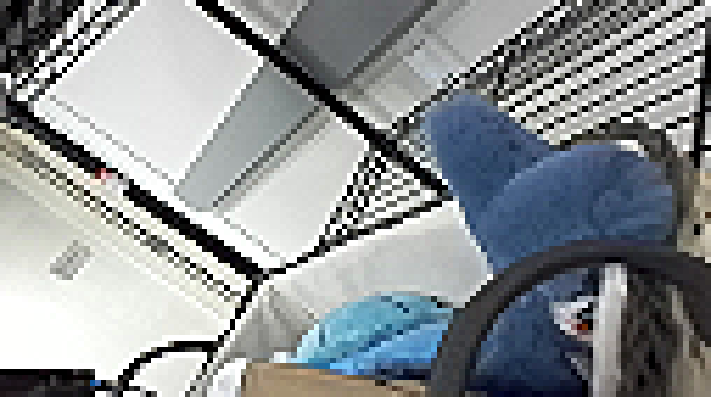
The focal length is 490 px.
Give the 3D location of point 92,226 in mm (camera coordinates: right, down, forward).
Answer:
(-1466, 156, 2721)

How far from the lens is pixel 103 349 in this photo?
2.670m

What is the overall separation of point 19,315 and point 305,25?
2.590m

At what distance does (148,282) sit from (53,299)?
1.564 ft

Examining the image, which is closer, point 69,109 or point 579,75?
point 579,75

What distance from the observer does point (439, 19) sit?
2.218ft

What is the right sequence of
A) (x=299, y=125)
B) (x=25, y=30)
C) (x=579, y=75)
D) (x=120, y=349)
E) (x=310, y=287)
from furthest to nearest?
(x=120, y=349), (x=299, y=125), (x=579, y=75), (x=25, y=30), (x=310, y=287)

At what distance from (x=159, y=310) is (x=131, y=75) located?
199.6cm

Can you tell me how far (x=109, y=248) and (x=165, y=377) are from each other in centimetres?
80.3

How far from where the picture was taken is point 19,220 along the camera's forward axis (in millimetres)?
2618

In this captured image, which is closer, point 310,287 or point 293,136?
point 310,287

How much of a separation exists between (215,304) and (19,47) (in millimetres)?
2555

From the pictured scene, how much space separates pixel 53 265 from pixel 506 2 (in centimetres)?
280.1

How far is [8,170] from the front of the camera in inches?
101.55

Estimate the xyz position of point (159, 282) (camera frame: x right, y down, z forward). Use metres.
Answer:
(-1.144, 0.491, 2.859)

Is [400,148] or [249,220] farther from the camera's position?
[249,220]

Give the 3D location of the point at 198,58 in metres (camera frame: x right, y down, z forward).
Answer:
(-0.319, -0.285, 0.993)

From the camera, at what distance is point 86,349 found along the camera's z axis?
8.642 ft

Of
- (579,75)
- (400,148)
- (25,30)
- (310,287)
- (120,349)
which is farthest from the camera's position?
(120,349)

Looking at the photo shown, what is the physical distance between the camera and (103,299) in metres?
2.720

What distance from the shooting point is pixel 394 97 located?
0.867 m

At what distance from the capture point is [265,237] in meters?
1.648

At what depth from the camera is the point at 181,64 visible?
1037 mm
